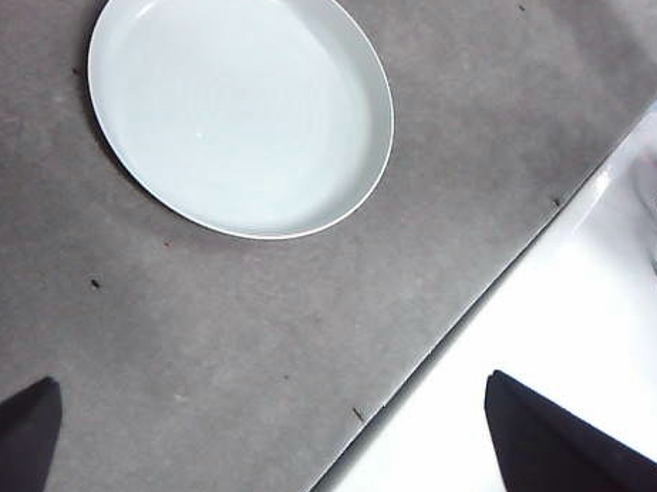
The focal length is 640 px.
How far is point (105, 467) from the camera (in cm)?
30.9
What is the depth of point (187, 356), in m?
0.338
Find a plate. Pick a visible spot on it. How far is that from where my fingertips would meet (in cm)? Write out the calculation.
Where the fingertips would meet: at (280, 391), depth ≈ 12.3 cm
Plate: at (239, 95), depth ≈ 39.4 cm
Ahead = object depth - fingertip depth = 39.4 - 12.3 = 27.1 cm
Right of the fingertips ≈ -2.3 cm
Down from the fingertips ≈ -11.6 cm
Straight-line distance = √(ahead² + right² + down²) = √(27.1² + (-2.3)² + (-11.6)²) = 29.6 cm
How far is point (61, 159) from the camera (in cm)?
34.7
